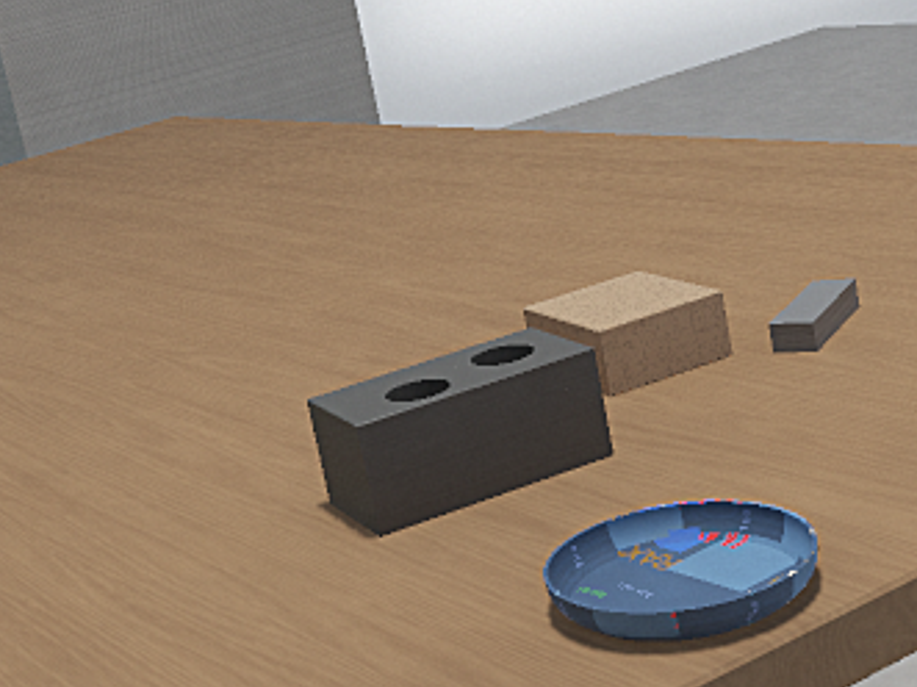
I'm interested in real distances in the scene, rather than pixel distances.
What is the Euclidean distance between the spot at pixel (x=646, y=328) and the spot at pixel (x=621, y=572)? 9.3in
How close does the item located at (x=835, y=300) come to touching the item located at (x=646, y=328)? 0.8in
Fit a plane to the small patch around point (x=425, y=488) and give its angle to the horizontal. 90°
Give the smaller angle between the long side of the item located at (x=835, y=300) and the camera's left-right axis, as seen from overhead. 62°
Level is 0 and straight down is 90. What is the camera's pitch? 15°
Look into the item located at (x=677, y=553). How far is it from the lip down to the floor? 0.5in
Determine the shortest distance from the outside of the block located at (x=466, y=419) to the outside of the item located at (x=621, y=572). 3.9in
